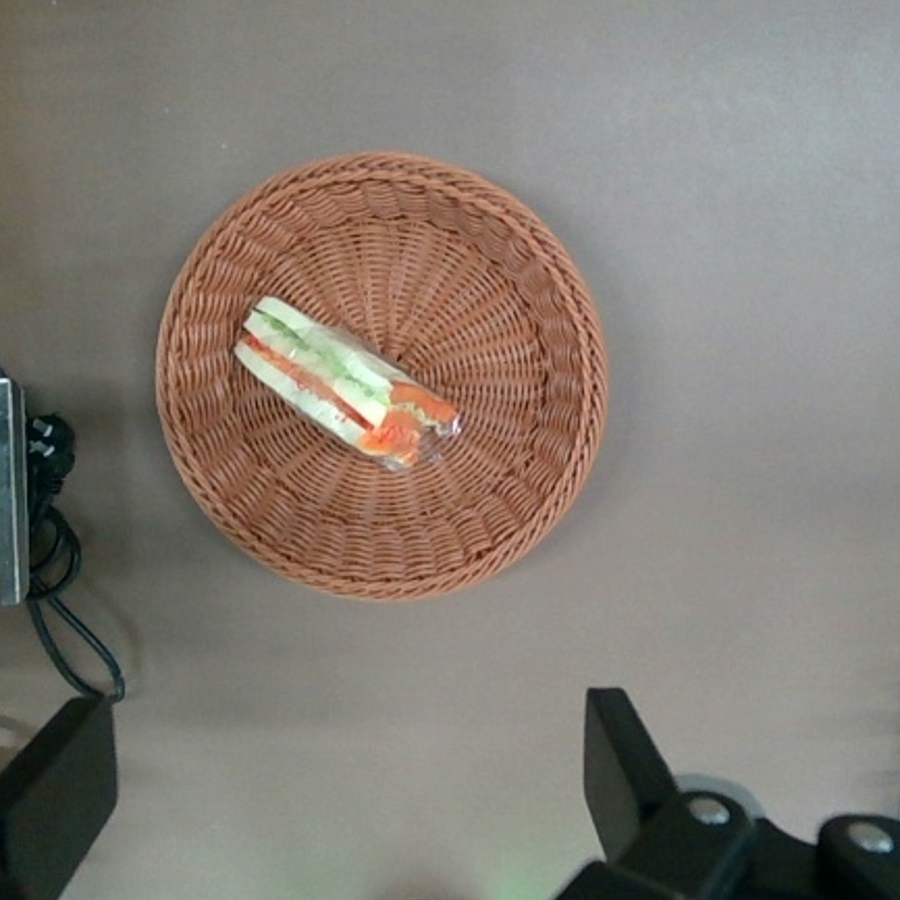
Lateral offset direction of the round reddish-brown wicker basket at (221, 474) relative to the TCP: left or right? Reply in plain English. I'd say left.
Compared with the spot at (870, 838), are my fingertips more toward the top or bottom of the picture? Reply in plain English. The fingertips are closer to the top edge than the spot at (870, 838).
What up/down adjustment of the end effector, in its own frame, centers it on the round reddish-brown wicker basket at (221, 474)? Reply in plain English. Shift 41 mm down.
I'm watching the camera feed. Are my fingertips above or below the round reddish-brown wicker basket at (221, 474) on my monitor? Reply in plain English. The fingertips appear below the round reddish-brown wicker basket at (221, 474) in the camera image.
